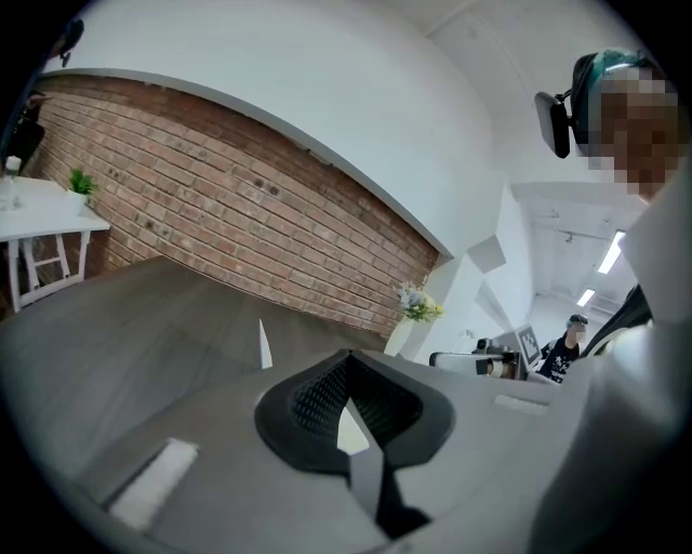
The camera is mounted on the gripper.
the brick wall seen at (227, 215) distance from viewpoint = 53.8 cm
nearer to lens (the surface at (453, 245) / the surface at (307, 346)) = The surface at (307, 346)
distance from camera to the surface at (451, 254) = 92.6 cm
